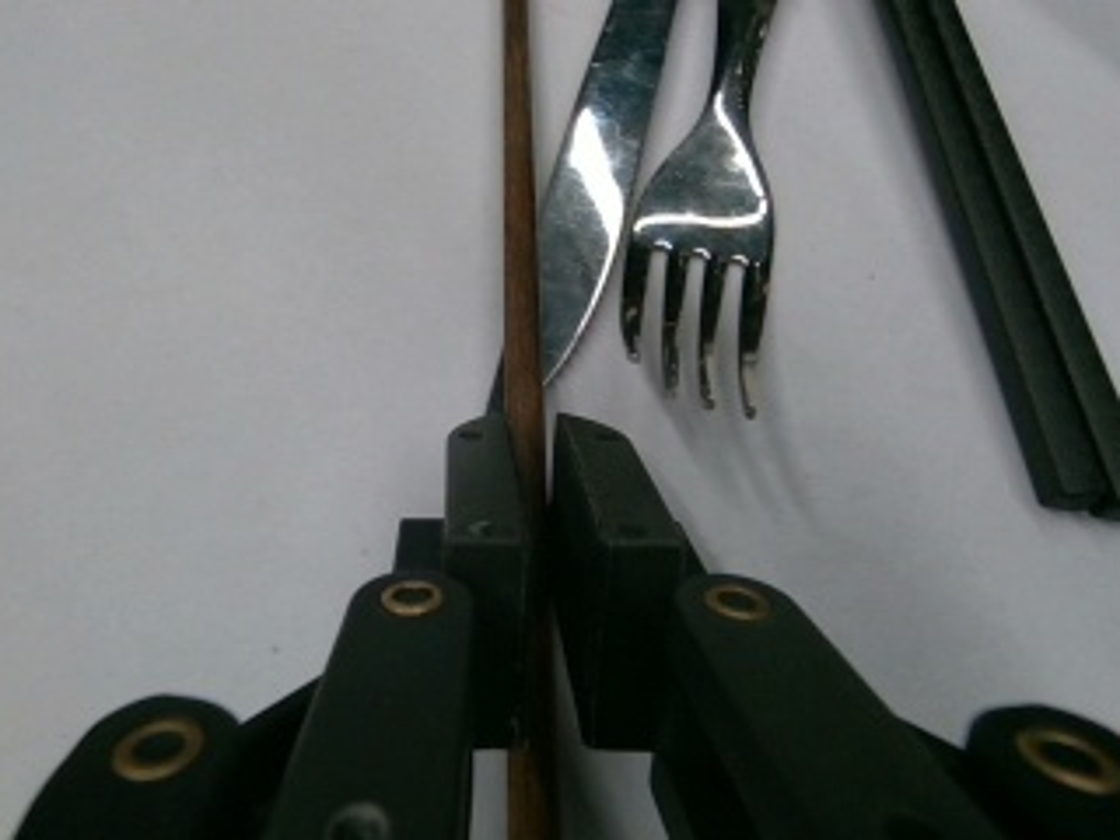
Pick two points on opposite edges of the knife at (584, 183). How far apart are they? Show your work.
True span ~ 1.5 cm
Edge pixels: (552, 176), (630, 195)
Span in pixels = sqrt((630 - 552)**2 + (195 - 176)**2) = 80 px
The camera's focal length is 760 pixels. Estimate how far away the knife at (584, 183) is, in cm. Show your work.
Distance = focal length * true span / span in pixels = 760 * 1.5 / 80 = 14.2 cm
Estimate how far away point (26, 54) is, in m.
0.170
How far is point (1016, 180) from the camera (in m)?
0.120
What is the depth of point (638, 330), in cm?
12.3
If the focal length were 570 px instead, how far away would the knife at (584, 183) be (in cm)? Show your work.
Distance = focal length * true span / span in pixels = 570 * 1.5 / 80 = 10.7 cm
